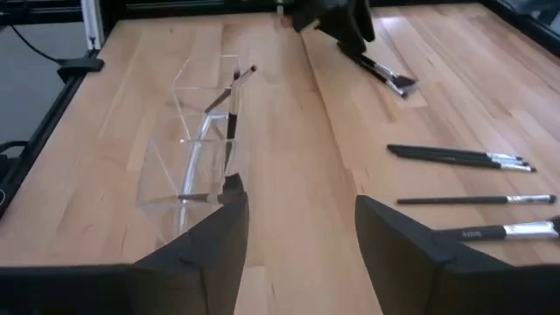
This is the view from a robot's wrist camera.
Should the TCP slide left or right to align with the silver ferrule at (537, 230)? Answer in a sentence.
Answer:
For alignment with the silver ferrule at (537, 230), the direction of travel is right.
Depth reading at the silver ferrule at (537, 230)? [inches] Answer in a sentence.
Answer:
The silver ferrule at (537, 230) sits 9.6 inches from the camera.
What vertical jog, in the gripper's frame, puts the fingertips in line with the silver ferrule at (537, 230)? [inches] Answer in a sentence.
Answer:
In the eye-in-hand camera, the up/down gap between the gripper's aim and the silver ferrule at (537, 230) is 3.4 inches down.
